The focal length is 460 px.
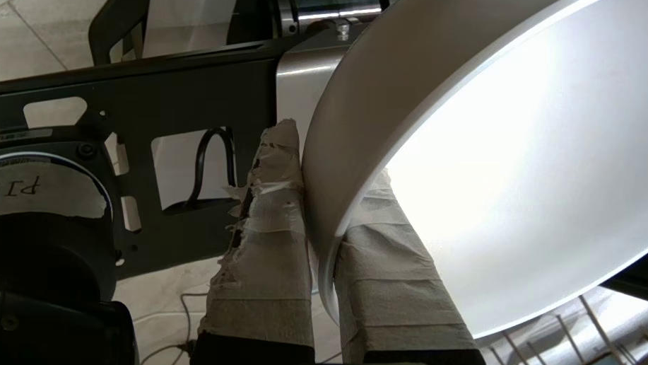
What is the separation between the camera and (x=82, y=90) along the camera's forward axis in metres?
0.250

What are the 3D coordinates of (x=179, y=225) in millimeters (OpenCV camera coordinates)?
(-104, 31, 323)

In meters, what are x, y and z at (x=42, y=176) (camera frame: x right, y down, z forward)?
(-0.145, -0.003, 0.223)

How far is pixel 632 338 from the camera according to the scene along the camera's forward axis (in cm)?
313.9

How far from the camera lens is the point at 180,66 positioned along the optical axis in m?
0.269

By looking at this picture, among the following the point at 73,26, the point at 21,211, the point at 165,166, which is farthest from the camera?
the point at 73,26

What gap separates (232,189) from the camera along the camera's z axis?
33.6cm

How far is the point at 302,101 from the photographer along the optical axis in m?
0.307

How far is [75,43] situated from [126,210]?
0.447 metres

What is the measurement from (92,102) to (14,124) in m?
0.045

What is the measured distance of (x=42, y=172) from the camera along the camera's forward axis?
226 mm

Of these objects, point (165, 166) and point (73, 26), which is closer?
point (165, 166)

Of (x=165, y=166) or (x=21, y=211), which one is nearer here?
(x=21, y=211)

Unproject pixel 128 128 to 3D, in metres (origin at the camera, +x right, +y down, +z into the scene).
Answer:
(-0.121, -0.034, 0.273)

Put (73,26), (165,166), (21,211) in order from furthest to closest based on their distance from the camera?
(73,26) → (165,166) → (21,211)

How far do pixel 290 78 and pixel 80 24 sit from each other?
48.2cm

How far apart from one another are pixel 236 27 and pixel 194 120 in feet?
0.776

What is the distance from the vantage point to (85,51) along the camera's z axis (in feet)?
2.106

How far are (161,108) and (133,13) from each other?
216 millimetres

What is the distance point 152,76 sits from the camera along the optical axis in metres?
0.264

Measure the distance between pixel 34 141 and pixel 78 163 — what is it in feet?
0.085

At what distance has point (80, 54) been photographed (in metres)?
0.642
